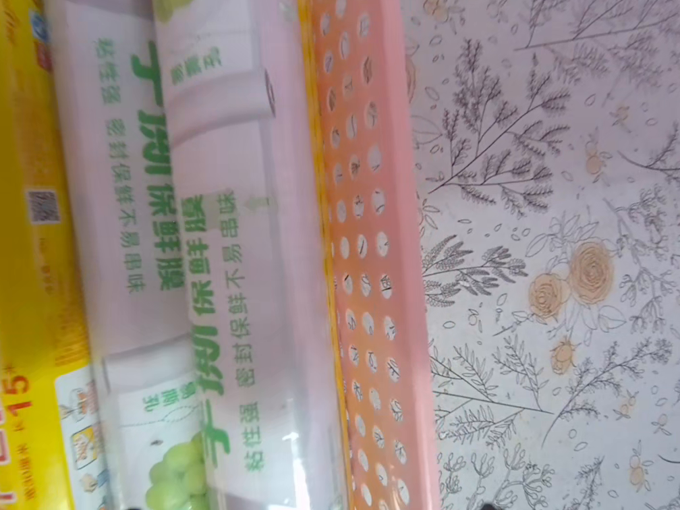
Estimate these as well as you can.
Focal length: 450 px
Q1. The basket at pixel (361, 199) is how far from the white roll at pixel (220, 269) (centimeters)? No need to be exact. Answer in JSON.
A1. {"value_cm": 6}

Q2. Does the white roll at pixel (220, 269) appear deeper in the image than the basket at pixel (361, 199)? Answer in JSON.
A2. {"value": false}

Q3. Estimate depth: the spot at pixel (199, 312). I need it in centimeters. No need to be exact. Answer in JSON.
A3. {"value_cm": 15}

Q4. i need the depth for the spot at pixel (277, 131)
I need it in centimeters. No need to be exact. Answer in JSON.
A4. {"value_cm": 15}

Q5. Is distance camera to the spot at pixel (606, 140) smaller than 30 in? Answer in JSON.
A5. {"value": true}

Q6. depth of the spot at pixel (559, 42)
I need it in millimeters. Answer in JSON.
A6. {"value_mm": 293}

